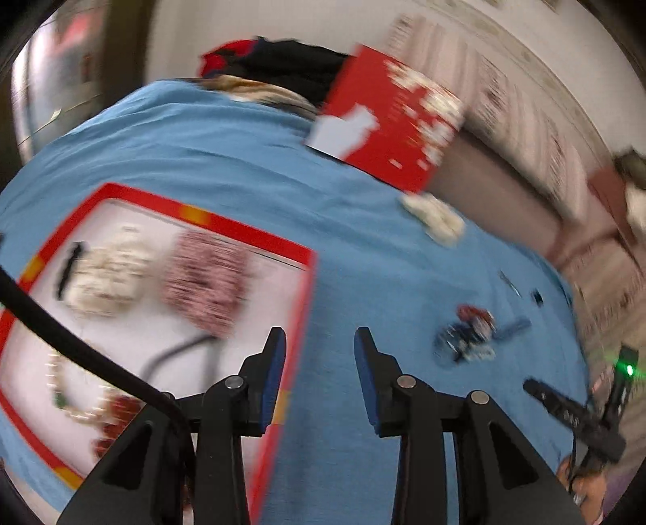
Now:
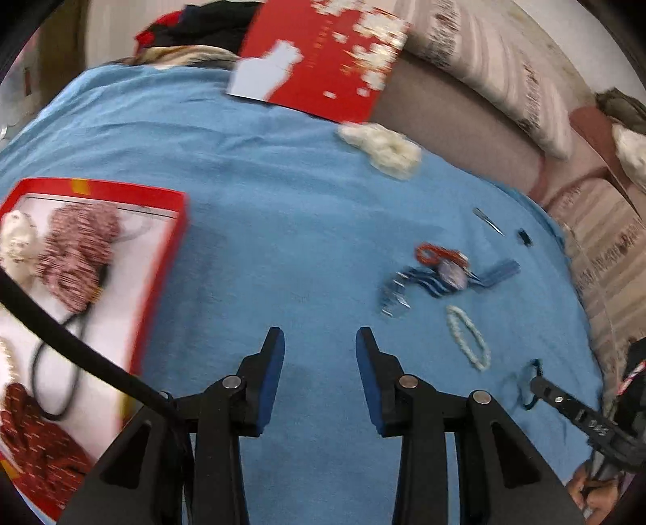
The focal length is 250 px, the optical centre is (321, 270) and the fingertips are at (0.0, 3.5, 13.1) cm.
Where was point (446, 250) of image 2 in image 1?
[479, 309]
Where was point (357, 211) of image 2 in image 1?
[418, 276]
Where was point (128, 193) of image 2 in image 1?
[256, 237]
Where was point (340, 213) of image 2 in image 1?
[407, 276]
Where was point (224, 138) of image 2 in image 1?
[315, 194]
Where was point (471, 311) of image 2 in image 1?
[493, 359]
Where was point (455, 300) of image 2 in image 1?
[482, 350]
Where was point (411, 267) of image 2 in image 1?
[454, 324]
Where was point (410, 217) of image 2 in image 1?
[454, 282]
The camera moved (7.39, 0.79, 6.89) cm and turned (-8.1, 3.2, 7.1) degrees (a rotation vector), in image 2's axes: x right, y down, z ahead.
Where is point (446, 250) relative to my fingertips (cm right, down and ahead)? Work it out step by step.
In image 1: (479, 309)
Lens distortion: too large to triangulate
Depth: about 25.4 cm
Right of the camera: about 14.0 cm
Down from the camera: about -2.3 cm
From the fingertips = (right, down, depth) - fingertips = (14.0, -2.3, 25.4) - (0.0, 3.5, 13.1) = (14.0, -5.8, 12.3) cm
If I closed now, would that point be between the fingertips? no
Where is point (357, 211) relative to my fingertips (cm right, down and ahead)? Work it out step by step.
In image 1: (418, 276)
Lens distortion: too large to triangulate
Depth: about 24.3 cm
Right of the camera: about 3.6 cm
Down from the camera: about -5.9 cm
From the fingertips = (right, down, depth) - fingertips = (3.6, -5.9, 24.3) - (0.0, 3.5, 13.1) = (3.6, -9.4, 11.2) cm
If I closed now, would that point be between the fingertips? no
